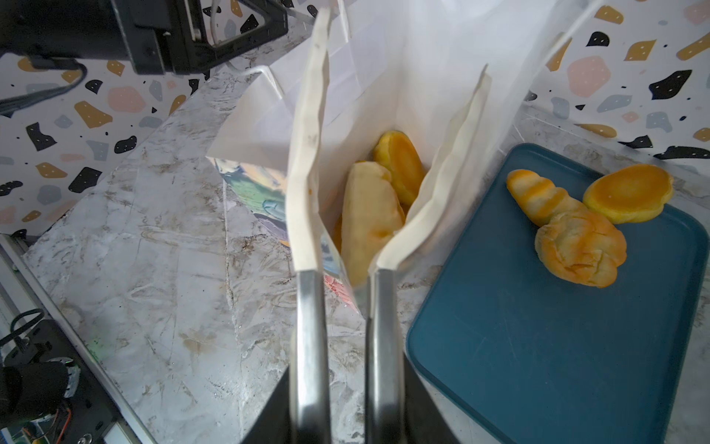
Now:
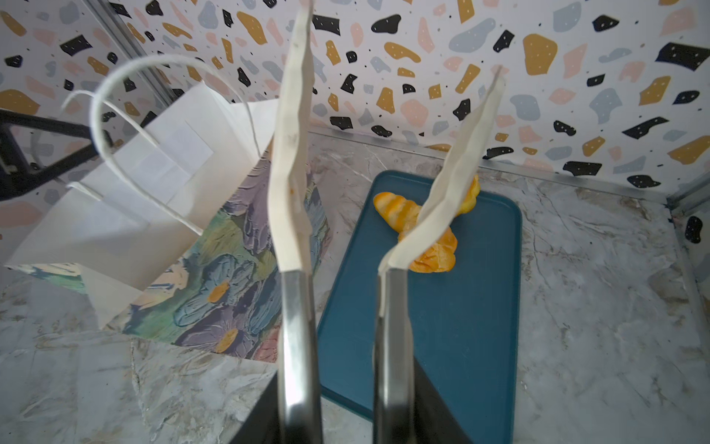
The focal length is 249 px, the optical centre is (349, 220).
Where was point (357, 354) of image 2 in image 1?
[464, 343]
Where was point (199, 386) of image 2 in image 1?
[290, 321]
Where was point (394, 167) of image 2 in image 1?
[534, 141]
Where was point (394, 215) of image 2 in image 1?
[538, 202]
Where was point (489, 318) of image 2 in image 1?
[637, 356]
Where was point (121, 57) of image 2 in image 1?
out of view
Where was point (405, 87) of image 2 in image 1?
[596, 36]
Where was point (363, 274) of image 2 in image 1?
[481, 258]
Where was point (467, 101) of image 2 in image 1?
[685, 73]
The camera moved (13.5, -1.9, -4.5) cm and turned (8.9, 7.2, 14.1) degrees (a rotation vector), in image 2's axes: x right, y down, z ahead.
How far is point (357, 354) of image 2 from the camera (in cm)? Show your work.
In image 1: (464, 343)
Lens distortion: small, but non-square pixels can throw off triangulation
Depth ≈ 35.8 cm
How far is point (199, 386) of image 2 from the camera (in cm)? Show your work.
In image 1: (290, 321)
Lens distortion: small, but non-square pixels can throw off triangulation
Depth ≈ 36.0 cm
